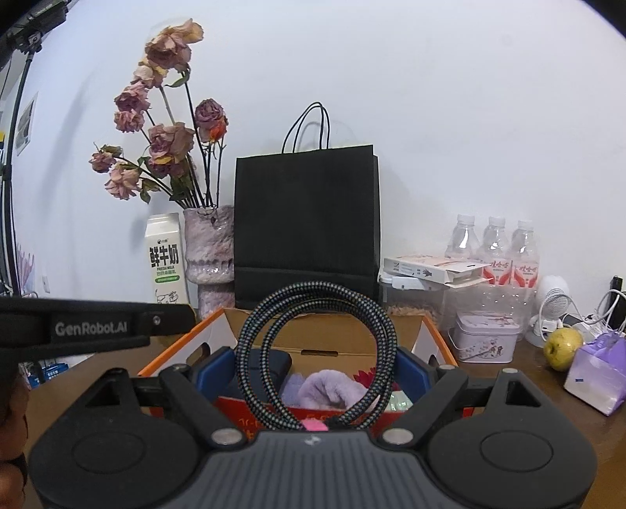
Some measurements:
point x=428, y=121 depth estimate: 452 mm.
farthest of point x=463, y=239 and point x=443, y=408: Point x=463, y=239.
point x=412, y=212 camera range: 506 mm.
camera range to point x=495, y=94: 390 mm.
